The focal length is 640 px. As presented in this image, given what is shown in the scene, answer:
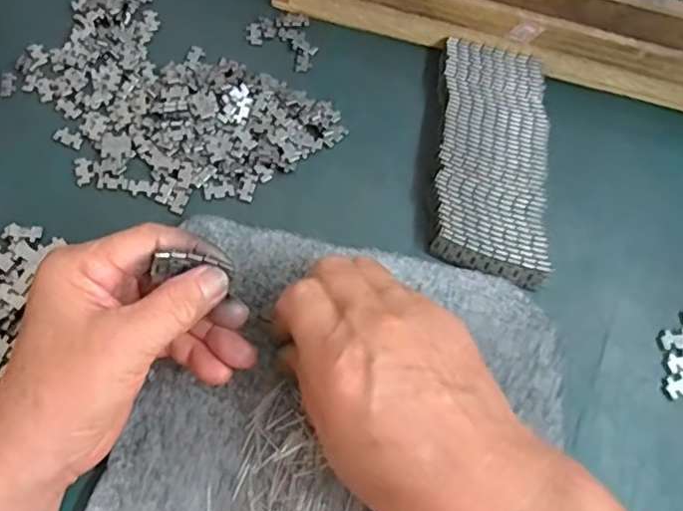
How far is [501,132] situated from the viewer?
15.86 inches

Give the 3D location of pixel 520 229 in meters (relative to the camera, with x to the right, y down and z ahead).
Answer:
(0.097, -0.018, 0.381)

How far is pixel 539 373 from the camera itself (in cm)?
36.0

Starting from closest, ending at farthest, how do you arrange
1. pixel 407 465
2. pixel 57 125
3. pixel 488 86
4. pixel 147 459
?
pixel 407 465 < pixel 147 459 < pixel 57 125 < pixel 488 86

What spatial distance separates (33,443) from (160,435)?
7.7cm

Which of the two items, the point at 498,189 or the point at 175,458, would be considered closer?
the point at 175,458

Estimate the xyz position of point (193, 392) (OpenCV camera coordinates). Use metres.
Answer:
(-0.076, 0.067, 0.322)

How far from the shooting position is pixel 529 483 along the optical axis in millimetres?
256

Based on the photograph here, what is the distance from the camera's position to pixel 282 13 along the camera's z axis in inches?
16.88

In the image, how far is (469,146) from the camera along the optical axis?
0.39 m

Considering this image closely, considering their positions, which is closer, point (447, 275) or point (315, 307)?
point (315, 307)

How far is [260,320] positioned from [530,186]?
0.18 metres

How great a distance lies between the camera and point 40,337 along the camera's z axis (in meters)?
0.25

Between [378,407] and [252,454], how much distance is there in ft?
0.30

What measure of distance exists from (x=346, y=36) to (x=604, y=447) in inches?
11.20

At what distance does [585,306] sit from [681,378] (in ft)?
0.19

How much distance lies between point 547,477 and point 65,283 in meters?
0.20

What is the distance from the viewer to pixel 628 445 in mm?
361

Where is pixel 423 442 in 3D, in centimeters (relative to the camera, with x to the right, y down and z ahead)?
(2.7, 6.7, 25.6)

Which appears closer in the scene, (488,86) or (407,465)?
(407,465)

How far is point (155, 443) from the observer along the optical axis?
31.1 centimetres

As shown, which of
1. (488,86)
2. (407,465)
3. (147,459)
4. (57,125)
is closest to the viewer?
(407,465)

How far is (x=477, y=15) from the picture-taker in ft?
1.32
